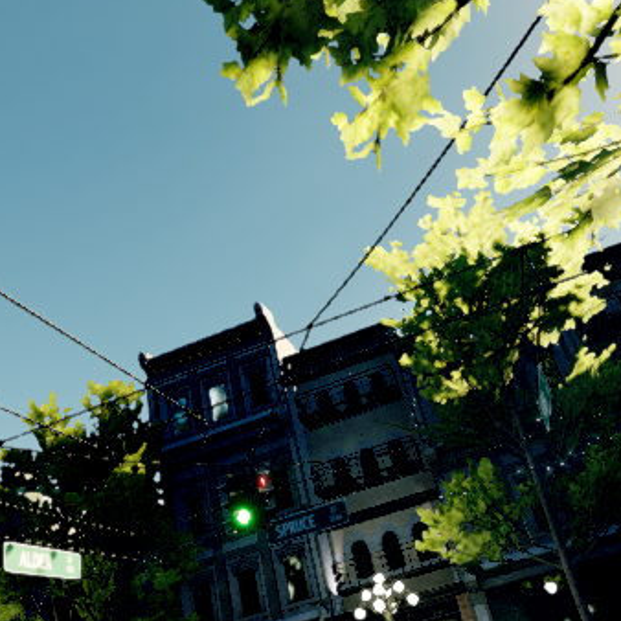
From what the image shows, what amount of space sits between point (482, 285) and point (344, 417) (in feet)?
27.1

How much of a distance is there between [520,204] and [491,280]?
889 cm

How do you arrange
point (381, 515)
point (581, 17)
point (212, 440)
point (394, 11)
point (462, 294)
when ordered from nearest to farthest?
1. point (581, 17)
2. point (394, 11)
3. point (462, 294)
4. point (381, 515)
5. point (212, 440)

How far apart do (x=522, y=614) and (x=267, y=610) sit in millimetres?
7573

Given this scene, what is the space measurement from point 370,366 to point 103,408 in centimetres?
856

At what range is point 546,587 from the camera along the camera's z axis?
47.1 ft

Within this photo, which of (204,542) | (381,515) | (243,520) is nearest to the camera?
(243,520)

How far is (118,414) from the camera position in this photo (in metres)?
17.0

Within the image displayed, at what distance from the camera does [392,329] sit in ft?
63.0

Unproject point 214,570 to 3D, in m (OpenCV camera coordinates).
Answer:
(-3.16, 8.54, 18.25)

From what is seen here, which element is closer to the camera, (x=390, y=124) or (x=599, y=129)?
(x=390, y=124)

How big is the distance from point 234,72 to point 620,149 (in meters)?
1.67

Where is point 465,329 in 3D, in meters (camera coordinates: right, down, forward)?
(3.33, 0.49, 12.48)

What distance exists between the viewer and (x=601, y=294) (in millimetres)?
18400

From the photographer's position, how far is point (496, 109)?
2.10 m

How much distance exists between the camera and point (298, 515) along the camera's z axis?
11.3 meters

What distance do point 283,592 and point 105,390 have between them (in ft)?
26.6

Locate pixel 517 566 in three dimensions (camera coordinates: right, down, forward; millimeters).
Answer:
(5117, 6375, 13474)

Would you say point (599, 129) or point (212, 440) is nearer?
point (599, 129)

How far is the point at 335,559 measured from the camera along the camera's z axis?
17145 mm

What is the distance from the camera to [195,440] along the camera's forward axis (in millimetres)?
20365

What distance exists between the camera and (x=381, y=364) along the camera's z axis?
65.3 ft

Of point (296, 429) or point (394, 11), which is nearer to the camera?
point (394, 11)
